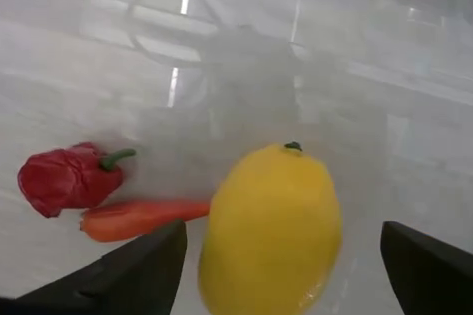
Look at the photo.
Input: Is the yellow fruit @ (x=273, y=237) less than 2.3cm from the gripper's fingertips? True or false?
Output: true
